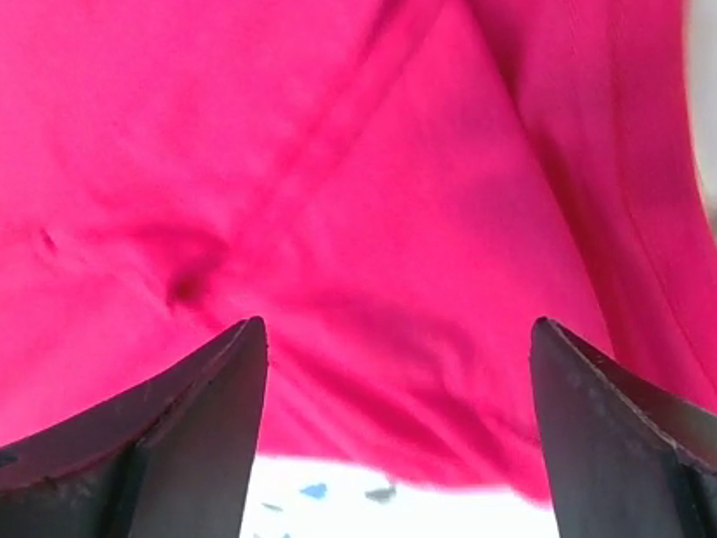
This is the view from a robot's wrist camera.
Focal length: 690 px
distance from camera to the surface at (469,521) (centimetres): 26.1
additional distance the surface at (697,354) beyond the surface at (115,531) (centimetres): 11.1
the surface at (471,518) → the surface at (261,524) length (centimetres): 10.8
